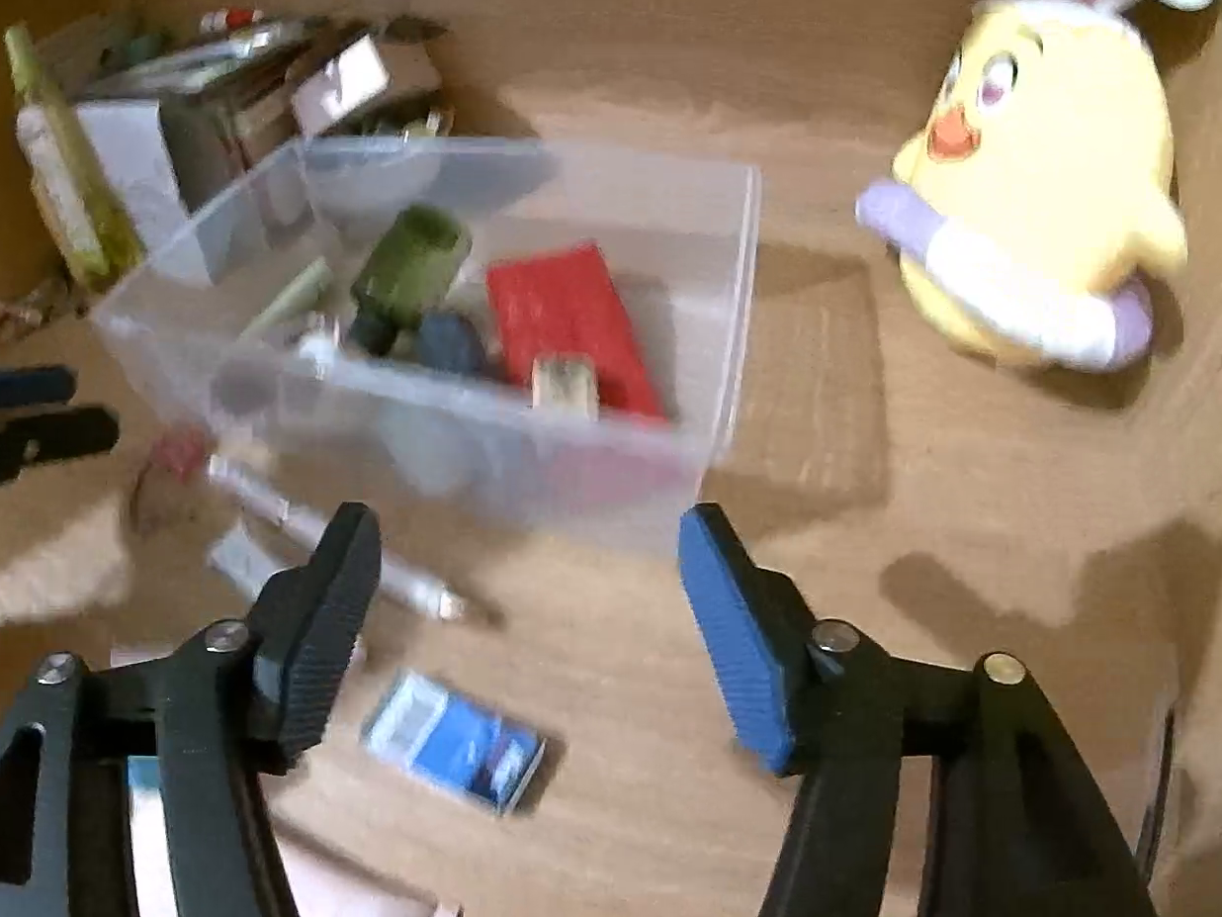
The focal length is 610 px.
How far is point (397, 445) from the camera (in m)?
0.200
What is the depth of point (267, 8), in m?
0.376
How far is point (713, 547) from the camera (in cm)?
9.4
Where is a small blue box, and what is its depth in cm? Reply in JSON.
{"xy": [459, 749], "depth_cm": 15.3}
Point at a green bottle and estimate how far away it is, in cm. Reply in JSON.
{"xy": [409, 264], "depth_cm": 27.5}
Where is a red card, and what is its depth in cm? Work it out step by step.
Pixel: (567, 314)
Edges: (503, 364), (634, 327)
Apparent size = sqrt((634 - 503)^2 + (364 - 327)^2) = 136 px
True size ≈ 5.8 cm
Depth = focal length * true size / apparent size = 610 * 5.8 / 136 = 26.0 cm
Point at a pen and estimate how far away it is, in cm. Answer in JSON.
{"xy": [402, 584], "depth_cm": 19.6}
